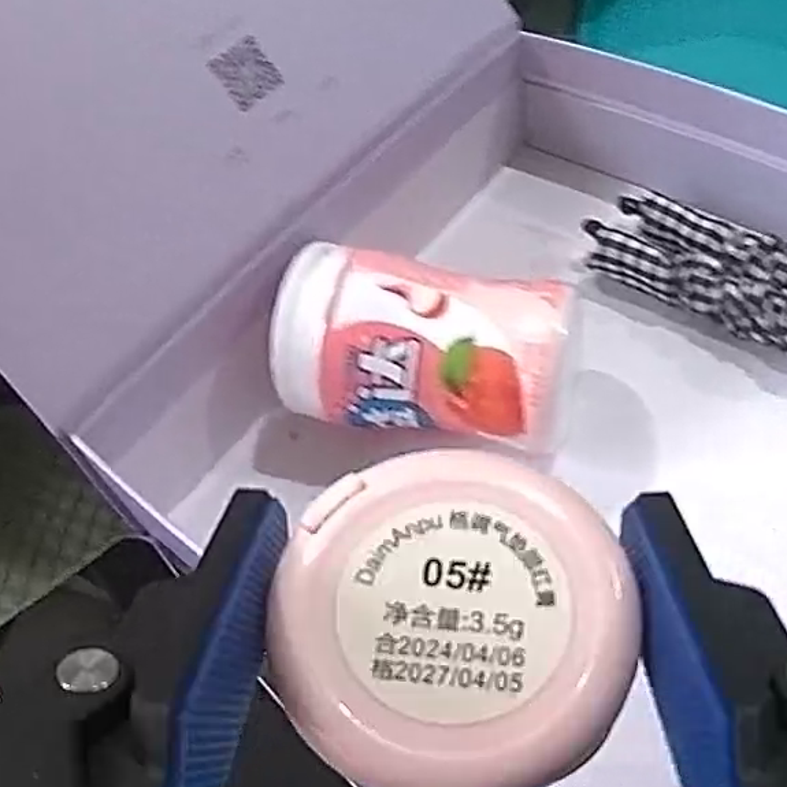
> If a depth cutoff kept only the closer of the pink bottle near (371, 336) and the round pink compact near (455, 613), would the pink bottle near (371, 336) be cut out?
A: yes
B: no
A
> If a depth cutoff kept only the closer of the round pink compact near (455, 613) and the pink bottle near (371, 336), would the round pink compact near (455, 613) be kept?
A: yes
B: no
A
